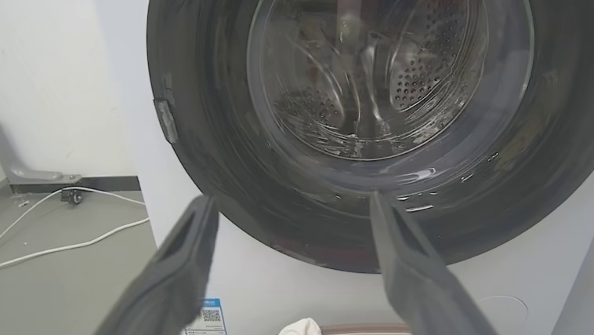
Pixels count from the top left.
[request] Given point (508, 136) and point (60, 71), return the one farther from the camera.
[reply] point (60, 71)
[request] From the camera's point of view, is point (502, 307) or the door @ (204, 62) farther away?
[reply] point (502, 307)
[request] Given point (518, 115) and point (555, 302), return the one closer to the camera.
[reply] point (518, 115)
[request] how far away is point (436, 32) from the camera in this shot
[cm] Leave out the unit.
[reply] 43.2
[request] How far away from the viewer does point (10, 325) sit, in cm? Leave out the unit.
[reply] 76.2
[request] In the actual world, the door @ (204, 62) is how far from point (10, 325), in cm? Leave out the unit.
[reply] 73.3
